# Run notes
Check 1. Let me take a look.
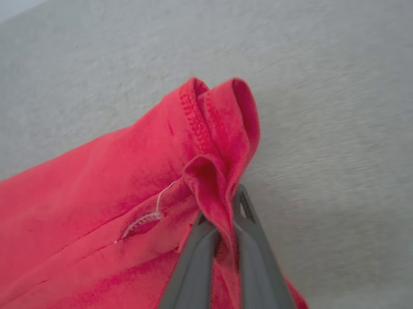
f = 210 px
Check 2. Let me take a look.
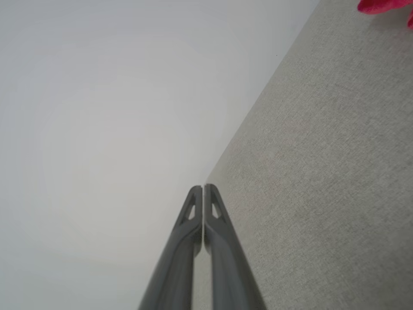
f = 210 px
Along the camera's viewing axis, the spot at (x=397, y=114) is 0.15 metres out.
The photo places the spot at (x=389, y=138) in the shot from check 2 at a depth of 0.15 metres.
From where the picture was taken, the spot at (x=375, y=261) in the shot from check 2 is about 0.14 metres away.
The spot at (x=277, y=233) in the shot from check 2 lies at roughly 0.21 metres from the camera.
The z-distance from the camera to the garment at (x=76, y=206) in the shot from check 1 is 0.15 metres.
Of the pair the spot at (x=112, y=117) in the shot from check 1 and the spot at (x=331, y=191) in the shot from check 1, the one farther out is the spot at (x=112, y=117) in the shot from check 1.
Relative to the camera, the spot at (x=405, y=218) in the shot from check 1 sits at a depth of 0.13 metres.
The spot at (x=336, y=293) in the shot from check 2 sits 0.15 metres from the camera.
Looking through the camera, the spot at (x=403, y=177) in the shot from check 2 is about 0.14 metres away.
